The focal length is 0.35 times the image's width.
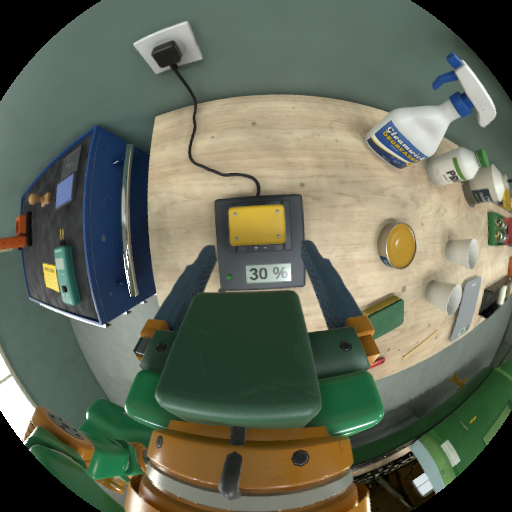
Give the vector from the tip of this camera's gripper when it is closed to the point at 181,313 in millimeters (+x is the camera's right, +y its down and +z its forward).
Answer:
(-43, 36, -80)

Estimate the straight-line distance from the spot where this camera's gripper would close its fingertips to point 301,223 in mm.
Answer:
127

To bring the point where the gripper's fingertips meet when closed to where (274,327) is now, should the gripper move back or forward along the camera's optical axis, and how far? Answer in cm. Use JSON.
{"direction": "back", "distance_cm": 13.1}

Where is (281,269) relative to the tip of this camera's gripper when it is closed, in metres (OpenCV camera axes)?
(0.037, 0.026, 0.108)

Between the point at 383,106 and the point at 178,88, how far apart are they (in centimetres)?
44.3

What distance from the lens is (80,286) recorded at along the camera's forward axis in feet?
0.898

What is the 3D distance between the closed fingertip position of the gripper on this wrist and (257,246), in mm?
75

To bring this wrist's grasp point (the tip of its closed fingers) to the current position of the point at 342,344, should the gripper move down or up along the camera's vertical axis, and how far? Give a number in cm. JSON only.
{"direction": "down", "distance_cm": 3.6}

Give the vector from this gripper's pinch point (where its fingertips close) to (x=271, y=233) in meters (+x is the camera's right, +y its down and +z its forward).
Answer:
(0.014, -0.018, 0.018)

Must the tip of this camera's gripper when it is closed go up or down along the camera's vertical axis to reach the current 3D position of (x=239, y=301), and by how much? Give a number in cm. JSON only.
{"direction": "down", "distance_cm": 1.7}

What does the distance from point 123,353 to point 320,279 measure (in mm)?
2287

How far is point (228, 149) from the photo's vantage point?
28.4 cm

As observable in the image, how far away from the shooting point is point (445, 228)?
0.275 meters

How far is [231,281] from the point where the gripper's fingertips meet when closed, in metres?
0.130

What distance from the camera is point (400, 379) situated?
4.372 ft

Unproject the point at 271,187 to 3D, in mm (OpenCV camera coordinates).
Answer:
(26, -116, 290)

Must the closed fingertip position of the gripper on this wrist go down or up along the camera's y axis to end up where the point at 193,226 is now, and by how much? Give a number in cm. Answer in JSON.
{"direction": "up", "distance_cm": 4.7}

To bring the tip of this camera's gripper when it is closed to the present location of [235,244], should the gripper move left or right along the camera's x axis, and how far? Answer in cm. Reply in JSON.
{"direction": "left", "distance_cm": 2.4}

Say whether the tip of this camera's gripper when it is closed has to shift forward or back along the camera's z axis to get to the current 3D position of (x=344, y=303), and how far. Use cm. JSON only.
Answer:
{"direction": "back", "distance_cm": 8.5}

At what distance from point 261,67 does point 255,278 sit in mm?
370
